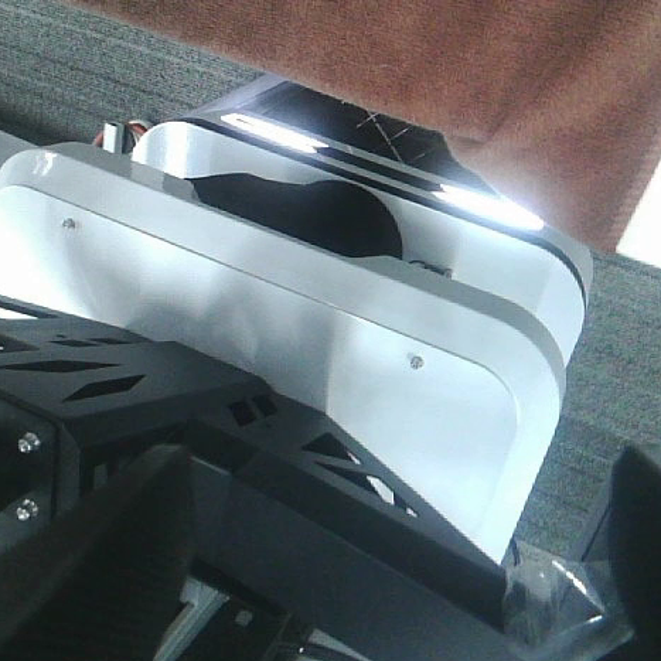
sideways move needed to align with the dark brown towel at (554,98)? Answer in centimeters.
Estimate: 5.1 centimeters to the right.

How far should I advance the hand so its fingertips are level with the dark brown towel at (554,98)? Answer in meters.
Close to 0.132 meters.

